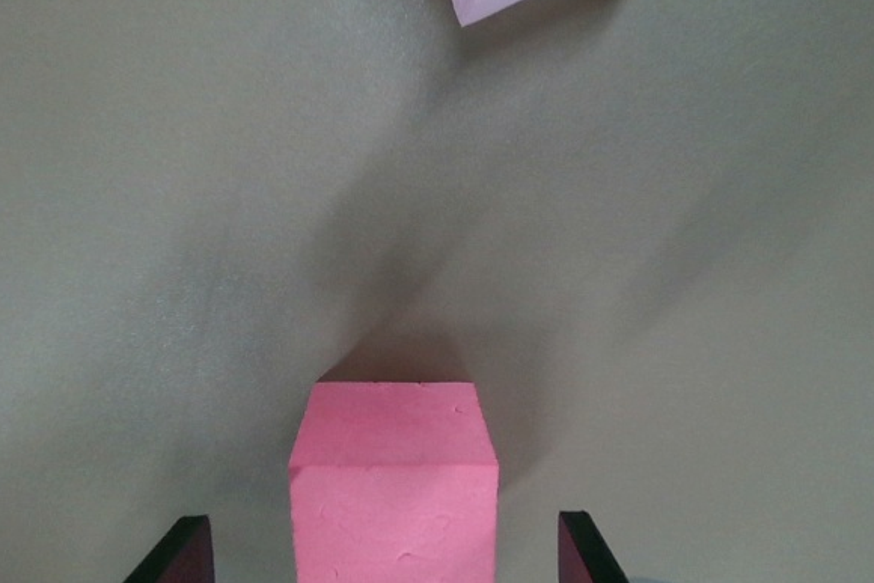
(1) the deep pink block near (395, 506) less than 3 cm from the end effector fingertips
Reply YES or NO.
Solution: YES
